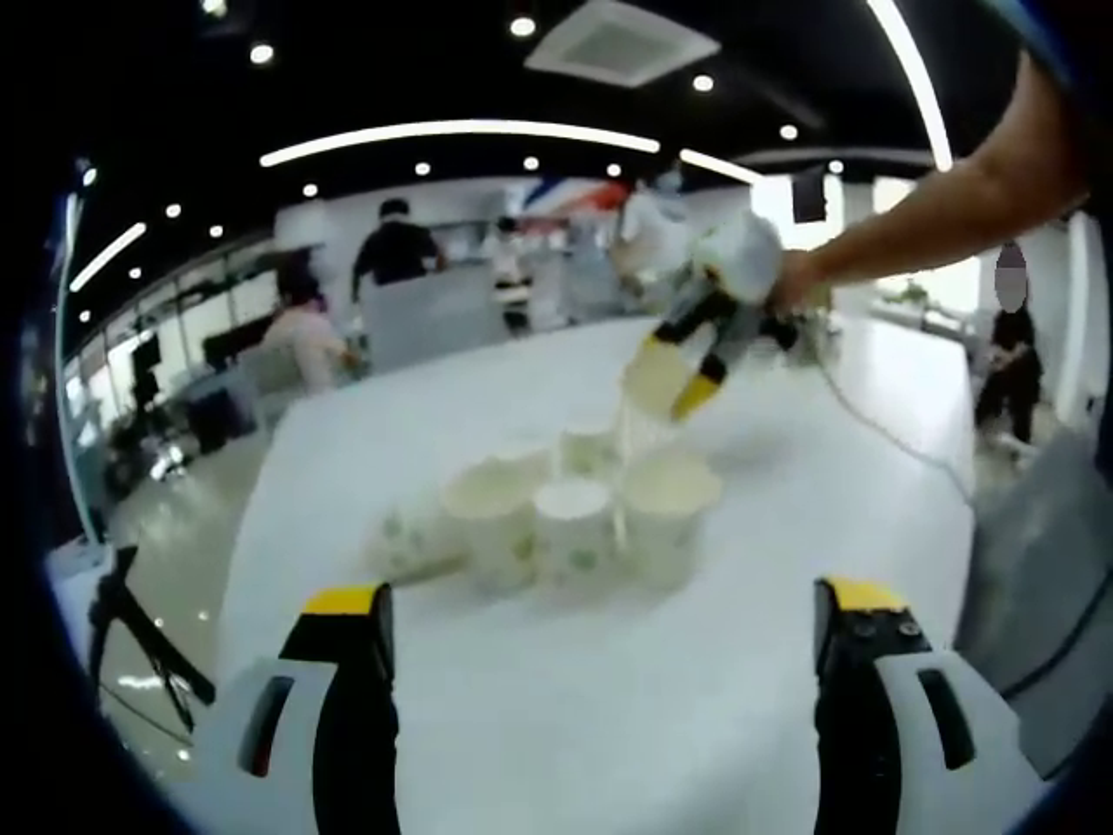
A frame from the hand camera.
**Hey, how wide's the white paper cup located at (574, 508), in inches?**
About 2.1 inches.

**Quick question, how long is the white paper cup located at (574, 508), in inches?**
I make the white paper cup located at (574, 508) about 3.1 inches.

